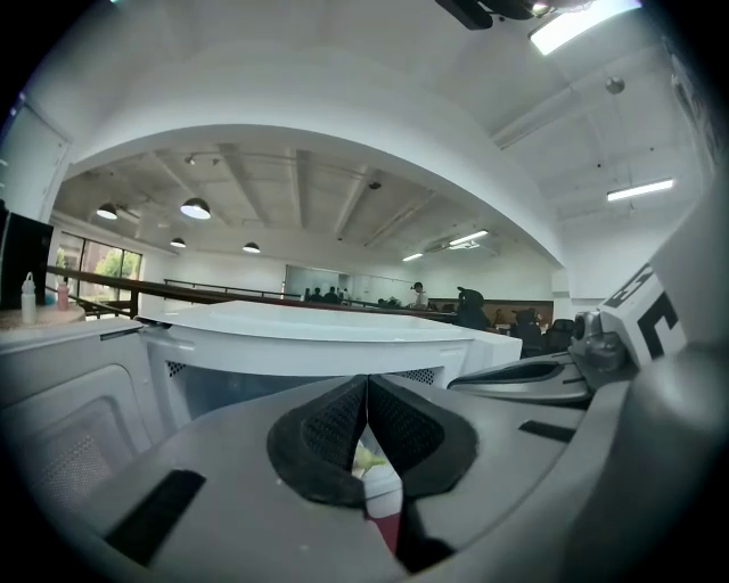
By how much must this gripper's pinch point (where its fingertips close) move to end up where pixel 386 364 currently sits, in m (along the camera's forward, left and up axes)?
(0.045, -0.012, -0.019)

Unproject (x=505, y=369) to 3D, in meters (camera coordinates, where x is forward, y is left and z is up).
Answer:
(0.126, -0.130, -0.075)

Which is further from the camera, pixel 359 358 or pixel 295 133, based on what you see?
pixel 295 133

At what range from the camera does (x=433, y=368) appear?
0.20 metres

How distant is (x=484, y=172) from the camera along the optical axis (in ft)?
5.05

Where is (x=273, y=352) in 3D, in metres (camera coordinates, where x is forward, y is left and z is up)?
(0.120, 0.070, -0.049)

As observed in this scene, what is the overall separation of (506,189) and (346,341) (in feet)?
9.12

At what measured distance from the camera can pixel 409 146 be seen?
3.868 ft

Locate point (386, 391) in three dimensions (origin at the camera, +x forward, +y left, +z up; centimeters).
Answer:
(8.2, -1.1, -5.3)

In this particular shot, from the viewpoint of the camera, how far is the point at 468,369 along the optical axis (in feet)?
0.64

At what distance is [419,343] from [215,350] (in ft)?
0.60

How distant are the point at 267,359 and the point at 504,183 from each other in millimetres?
2851

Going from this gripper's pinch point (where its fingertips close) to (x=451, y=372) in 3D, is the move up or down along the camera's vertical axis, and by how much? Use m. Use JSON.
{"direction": "down", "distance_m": 0.051}

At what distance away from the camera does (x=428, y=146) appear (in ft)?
4.12

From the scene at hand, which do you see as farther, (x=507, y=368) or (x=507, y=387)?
(x=507, y=368)

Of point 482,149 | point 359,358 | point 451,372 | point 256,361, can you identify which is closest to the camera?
point 256,361

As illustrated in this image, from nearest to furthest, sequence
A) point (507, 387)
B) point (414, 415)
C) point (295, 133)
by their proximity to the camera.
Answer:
point (414, 415) → point (507, 387) → point (295, 133)

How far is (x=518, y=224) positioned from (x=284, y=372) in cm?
275.7

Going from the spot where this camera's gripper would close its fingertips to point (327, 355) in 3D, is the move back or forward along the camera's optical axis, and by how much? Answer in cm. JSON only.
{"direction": "forward", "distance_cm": 2.5}

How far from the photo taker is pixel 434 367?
0.19 m

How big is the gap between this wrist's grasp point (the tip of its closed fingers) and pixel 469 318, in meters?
1.23

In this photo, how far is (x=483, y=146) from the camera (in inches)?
62.79

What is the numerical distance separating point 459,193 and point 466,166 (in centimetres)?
37.0

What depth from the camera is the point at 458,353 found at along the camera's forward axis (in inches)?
7.56

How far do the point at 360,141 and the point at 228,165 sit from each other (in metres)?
3.50

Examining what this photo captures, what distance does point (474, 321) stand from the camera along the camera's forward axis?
110.1 cm

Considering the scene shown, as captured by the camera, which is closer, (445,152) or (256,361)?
(256,361)
